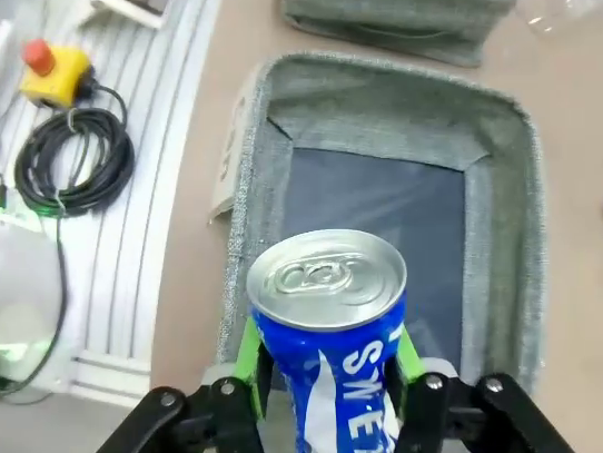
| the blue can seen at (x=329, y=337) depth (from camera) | 10.2 cm |
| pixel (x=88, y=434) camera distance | 40.7 cm |
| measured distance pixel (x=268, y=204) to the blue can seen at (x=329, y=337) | 23.0 cm |
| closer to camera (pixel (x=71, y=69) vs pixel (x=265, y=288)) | pixel (x=265, y=288) |
